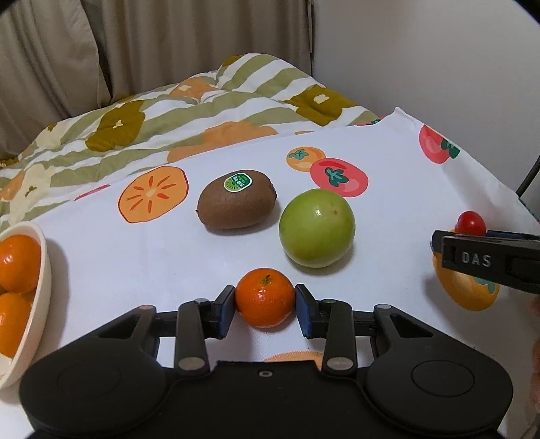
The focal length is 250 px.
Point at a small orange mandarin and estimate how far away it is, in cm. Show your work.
Position in the image: (265, 297)
Opposite edges: (261, 268), (268, 328)
Span in pixels = √((268 - 261)² + (328 - 268)²) = 60 px
Actual span ≈ 3.5 cm
Depth = focal length · actual span / span in pixels = 250 · 3.5 / 60 = 14.6 cm
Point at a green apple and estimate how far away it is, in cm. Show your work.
Position in the image: (316, 228)
Opposite edges: (305, 191), (329, 265)
Span in pixels = √((329 - 305)² + (265 - 191)²) = 78 px
Actual span ≈ 5.3 cm
Depth = focal length · actual span / span in pixels = 250 · 5.3 / 78 = 17.0 cm
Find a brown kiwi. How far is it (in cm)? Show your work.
Position in the image: (236, 199)
Opposite edges: (197, 213), (274, 188)
Span in pixels = √((274 - 197)² + (213 - 188)²) = 81 px
Actual span ≈ 6.5 cm
Depth = focal length · actual span / span in pixels = 250 · 6.5 / 81 = 20.1 cm
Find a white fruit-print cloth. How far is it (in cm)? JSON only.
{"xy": [135, 257], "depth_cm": 19.8}
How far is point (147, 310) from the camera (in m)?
0.095
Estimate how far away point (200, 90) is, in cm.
86.5
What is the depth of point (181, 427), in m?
0.039
